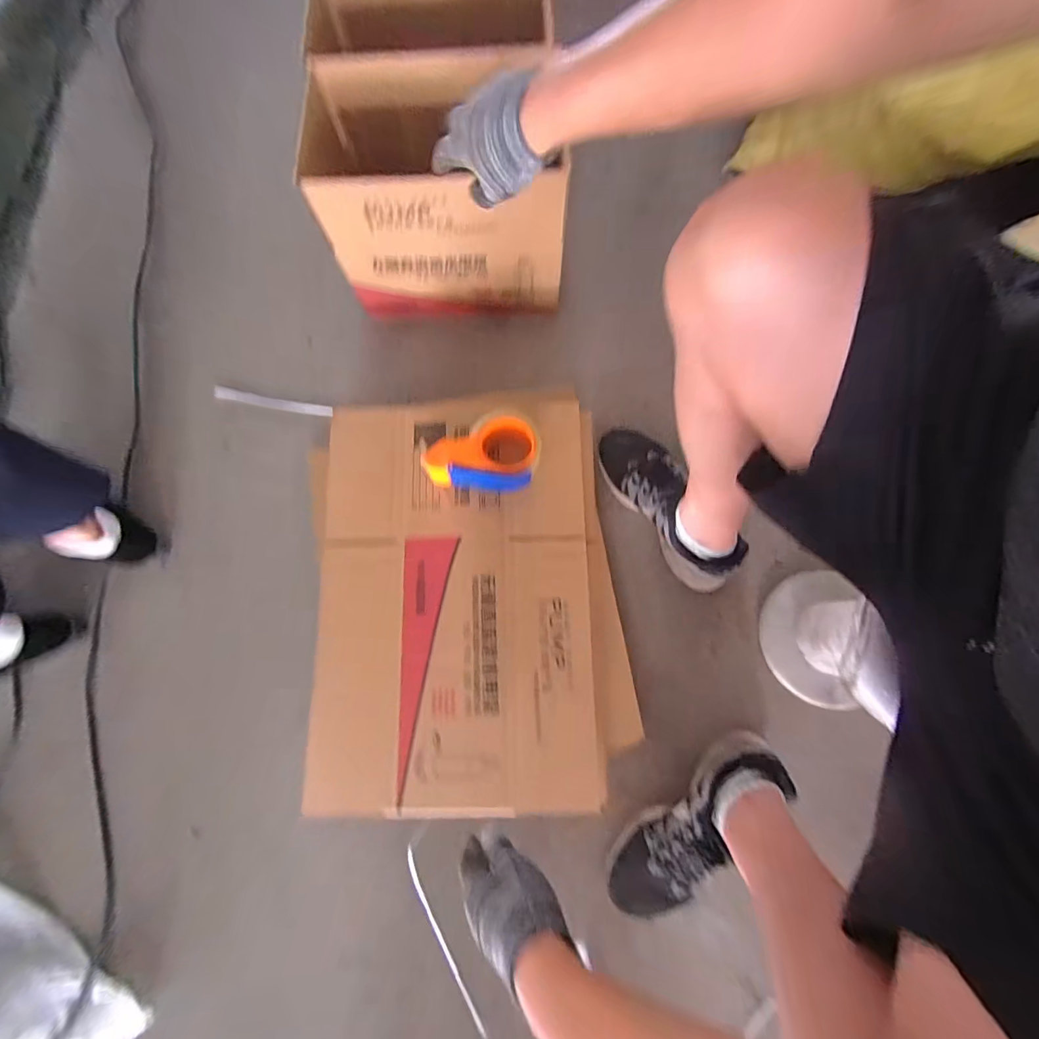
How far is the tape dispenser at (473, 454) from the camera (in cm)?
61.6
